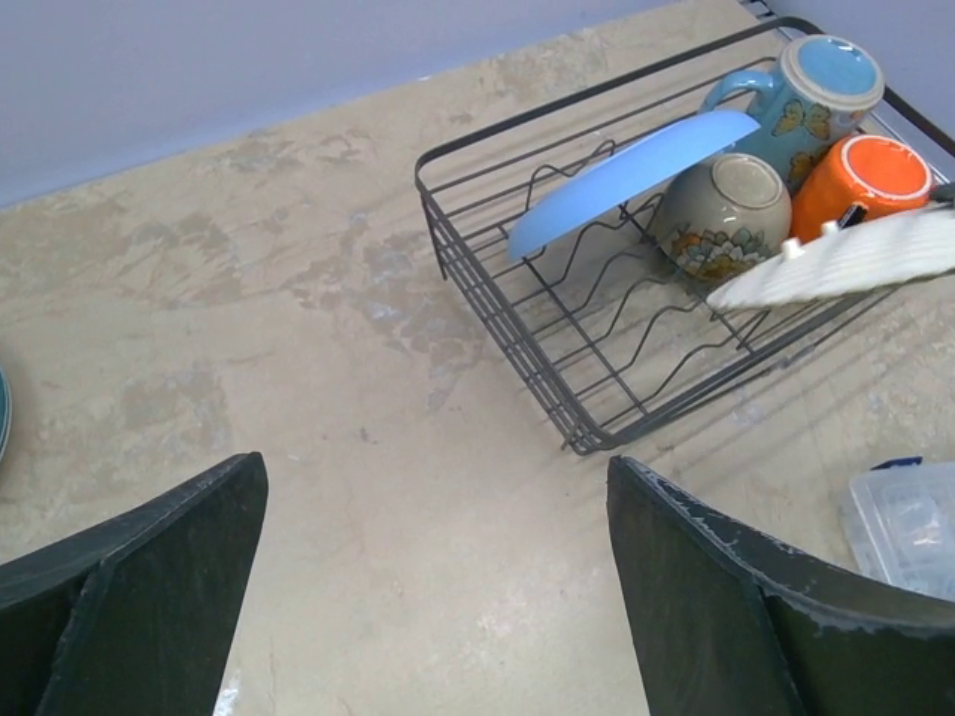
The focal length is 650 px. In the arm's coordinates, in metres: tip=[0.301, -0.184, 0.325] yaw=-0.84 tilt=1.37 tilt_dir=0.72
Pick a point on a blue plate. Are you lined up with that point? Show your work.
Blue plate: at (649, 163)
Where the gripper would land, going straight down: (425, 638)
Gap right in the image ≈ 0.127 m
Gap up in the image ≈ 0.243 m
Image right, in the arm's axes = (cos(yaw), sin(yaw)) = (cos(-0.84), sin(-0.84)) = (0.667, -0.745)
Image up, in the arm's axes = (-sin(yaw), cos(yaw)) = (0.745, 0.667)
Move = gap right * image right + gap up * image up = 0.127 * (0.667, -0.745) + 0.243 * (0.745, 0.667) = (0.266, 0.067) m
New position = tip + move = (0.301, -0.184) + (0.266, 0.067) = (0.567, -0.117) m
Length of the move = sqrt(0.266^2 + 0.067^2) = 0.274 m
Lined up (within 0.02 m)? 0.274 >= 0.02, so no
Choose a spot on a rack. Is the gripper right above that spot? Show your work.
Rack: at (614, 339)
Where the gripper would land, going straight down: (425, 638)
Gap right in the image ≈ 0.150 m
Gap up in the image ≈ 0.230 m
Image right, in the arm's axes = (cos(yaw), sin(yaw)) = (cos(-0.84), sin(-0.84)) = (0.667, -0.745)
Image up, in the arm's axes = (-sin(yaw), cos(yaw)) = (0.745, 0.667)
Move = gap right * image right + gap up * image up = 0.150 * (0.667, -0.745) + 0.230 * (0.745, 0.667) = (0.271, 0.042) m
New position = tip + move = (0.301, -0.184) + (0.271, 0.042) = (0.572, -0.142) m
Length of the move = sqrt(0.271^2 + 0.042^2) = 0.274 m
Lined up (within 0.02 m)? 0.274 >= 0.02, so no
